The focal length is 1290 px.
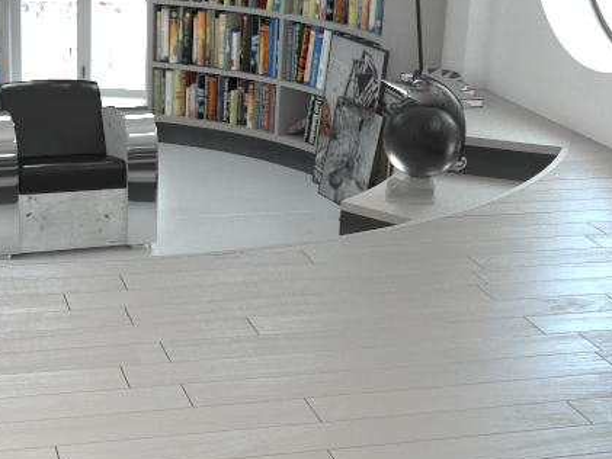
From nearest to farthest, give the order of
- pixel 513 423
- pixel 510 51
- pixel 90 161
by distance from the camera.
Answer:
pixel 513 423 → pixel 90 161 → pixel 510 51

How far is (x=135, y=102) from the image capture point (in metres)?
8.43

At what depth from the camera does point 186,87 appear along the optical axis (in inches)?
317

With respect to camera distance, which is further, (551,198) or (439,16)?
(439,16)

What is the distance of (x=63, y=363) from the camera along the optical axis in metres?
3.20

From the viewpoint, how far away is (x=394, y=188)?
531 centimetres

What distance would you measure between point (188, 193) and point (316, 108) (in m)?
0.96

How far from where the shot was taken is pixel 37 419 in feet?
9.51

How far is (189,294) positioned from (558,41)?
9.78 feet

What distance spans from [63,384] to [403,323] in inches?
39.5

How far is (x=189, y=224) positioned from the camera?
6.59 meters

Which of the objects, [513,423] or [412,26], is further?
[412,26]

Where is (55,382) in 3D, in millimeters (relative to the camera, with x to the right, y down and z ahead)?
(-607, 372, 3089)

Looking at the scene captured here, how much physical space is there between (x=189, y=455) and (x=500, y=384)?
2.87ft

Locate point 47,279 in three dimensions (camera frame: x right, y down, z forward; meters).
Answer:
(-0.76, 0.15, 3.75)

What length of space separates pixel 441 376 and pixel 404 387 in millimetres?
120

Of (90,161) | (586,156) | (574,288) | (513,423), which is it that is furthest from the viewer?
(90,161)

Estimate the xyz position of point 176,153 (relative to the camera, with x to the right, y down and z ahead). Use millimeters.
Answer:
(-800, -471, 7926)

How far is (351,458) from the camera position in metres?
2.82

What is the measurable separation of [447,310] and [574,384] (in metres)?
0.54

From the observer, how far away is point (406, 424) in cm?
299

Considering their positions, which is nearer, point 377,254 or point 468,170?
point 377,254

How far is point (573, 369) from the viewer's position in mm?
3357
